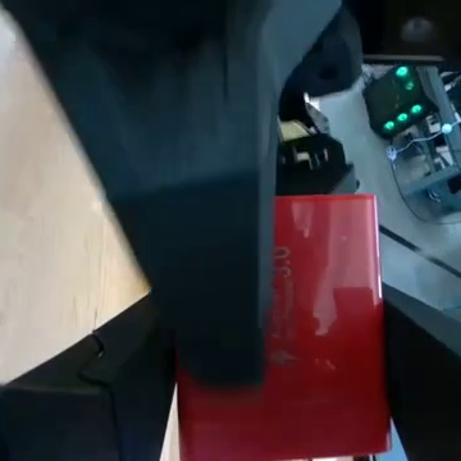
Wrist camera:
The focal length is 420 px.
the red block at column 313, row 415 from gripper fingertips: 3.1 cm
